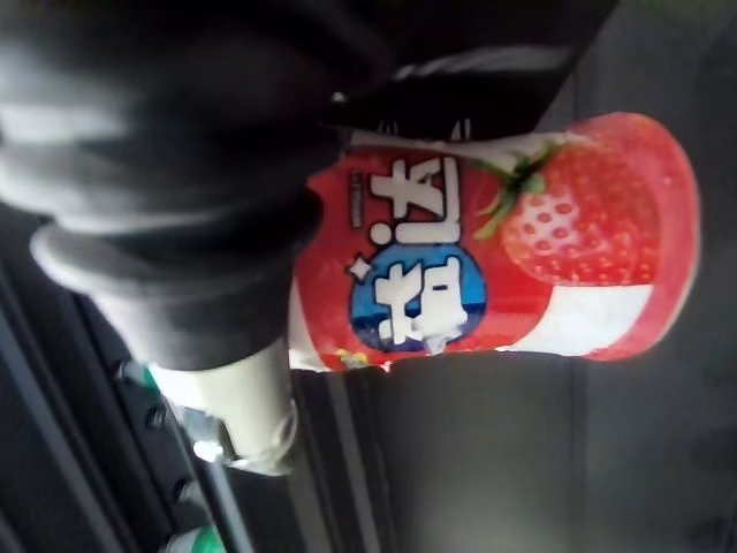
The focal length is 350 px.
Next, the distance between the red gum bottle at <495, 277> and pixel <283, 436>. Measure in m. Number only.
0.06
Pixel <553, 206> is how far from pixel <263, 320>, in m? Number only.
0.07
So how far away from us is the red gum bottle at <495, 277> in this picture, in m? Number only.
0.08
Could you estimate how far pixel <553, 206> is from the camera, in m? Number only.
0.08
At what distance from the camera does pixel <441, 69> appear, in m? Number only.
0.08
